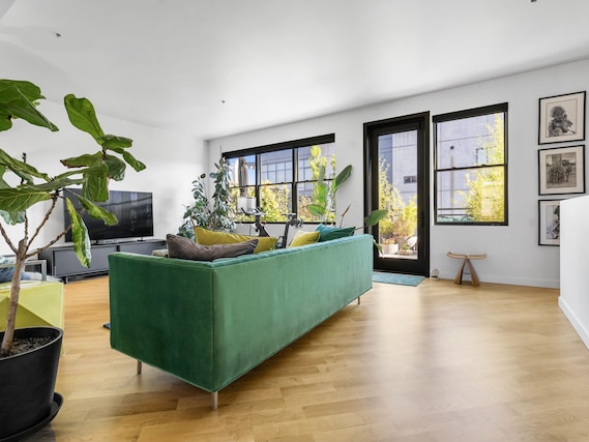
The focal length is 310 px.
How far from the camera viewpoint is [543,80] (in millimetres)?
3793

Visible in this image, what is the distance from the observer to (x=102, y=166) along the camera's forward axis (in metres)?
1.18

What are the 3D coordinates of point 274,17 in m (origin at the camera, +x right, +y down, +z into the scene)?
(-0.17, -1.72, 2.59)

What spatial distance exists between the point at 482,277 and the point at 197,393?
12.9 ft

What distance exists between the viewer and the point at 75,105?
122cm

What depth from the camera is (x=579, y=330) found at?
240cm

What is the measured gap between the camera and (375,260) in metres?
5.04

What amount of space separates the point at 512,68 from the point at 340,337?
3.78m

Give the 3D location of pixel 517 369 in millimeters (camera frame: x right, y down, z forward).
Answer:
(1324, 883, 1892)

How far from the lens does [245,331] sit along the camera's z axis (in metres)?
1.56

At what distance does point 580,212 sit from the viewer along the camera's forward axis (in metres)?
2.42

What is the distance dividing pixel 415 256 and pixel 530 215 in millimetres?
1477

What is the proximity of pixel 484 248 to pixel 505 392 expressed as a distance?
2.92m

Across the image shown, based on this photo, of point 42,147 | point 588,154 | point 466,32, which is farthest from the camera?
point 42,147

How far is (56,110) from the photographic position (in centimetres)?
440

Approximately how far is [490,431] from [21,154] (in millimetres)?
5693

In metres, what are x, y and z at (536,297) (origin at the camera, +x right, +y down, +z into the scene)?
(2.59, 0.82, 3.40)

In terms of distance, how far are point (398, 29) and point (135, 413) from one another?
11.4 feet

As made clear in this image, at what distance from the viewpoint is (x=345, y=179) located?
5135 mm

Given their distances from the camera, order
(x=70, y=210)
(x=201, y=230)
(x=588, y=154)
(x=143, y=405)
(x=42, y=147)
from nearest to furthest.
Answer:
(x=70, y=210) < (x=143, y=405) < (x=201, y=230) < (x=588, y=154) < (x=42, y=147)

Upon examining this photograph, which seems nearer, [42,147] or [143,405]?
[143,405]

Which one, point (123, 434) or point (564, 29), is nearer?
point (123, 434)

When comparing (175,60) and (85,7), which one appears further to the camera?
(175,60)
